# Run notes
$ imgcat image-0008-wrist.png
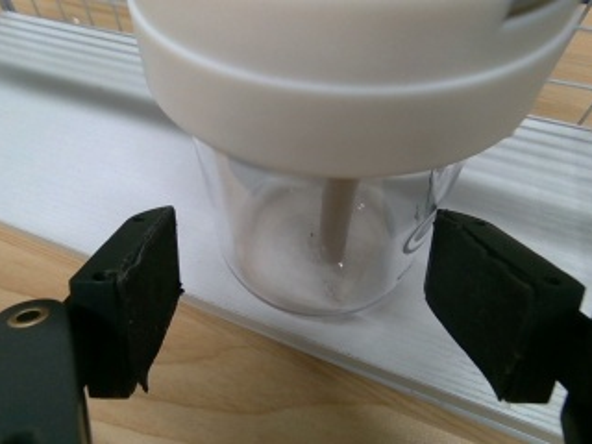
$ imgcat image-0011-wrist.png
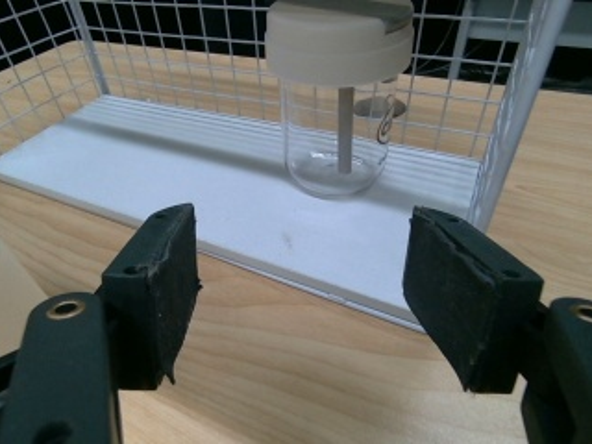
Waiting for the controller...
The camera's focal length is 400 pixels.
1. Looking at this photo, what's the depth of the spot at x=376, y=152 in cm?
By my estimate, the spot at x=376, y=152 is 25.5 centimeters from the camera.
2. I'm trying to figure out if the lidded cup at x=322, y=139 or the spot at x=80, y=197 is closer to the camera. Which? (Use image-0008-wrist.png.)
The lidded cup at x=322, y=139 and the spot at x=80, y=197 differ in depth, and the closer of them is the lidded cup at x=322, y=139.
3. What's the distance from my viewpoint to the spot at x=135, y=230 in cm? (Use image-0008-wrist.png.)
Relative to the camera, the spot at x=135, y=230 sits at a depth of 8.5 centimeters.
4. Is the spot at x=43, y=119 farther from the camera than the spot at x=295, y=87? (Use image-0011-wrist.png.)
Yes
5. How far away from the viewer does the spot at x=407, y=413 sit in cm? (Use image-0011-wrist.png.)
The depth at the spot at x=407, y=413 is 18.8 centimeters.
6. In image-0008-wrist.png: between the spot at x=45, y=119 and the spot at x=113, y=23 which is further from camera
Looking at the spot at x=45, y=119 and the spot at x=113, y=23, the one further back is the spot at x=113, y=23.
